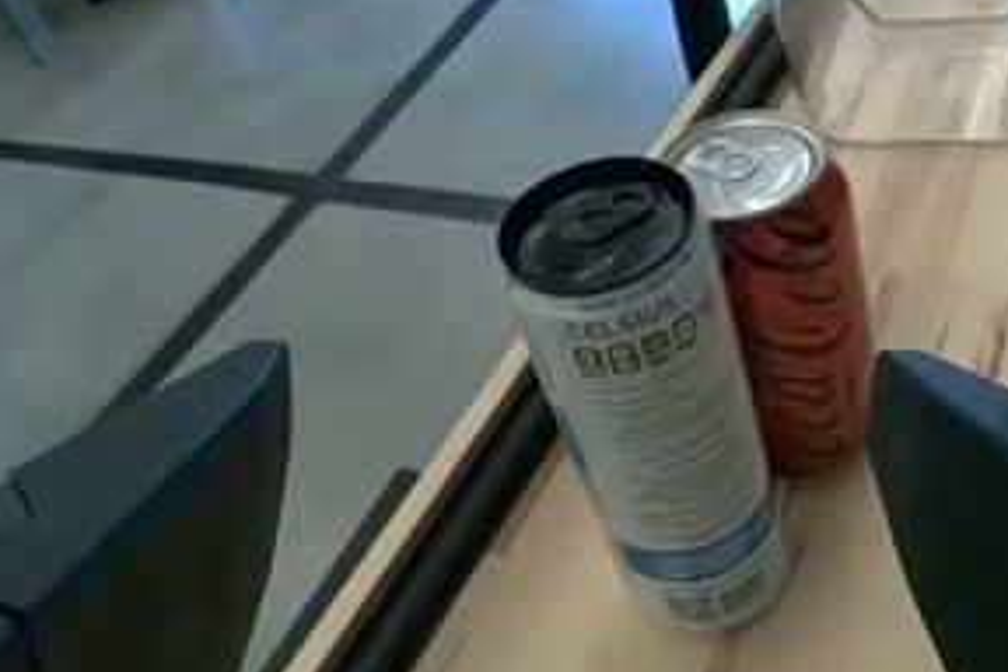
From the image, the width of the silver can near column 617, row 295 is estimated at fifty-three millimetres.
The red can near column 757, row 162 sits three hundred fifty-four millimetres from the camera.
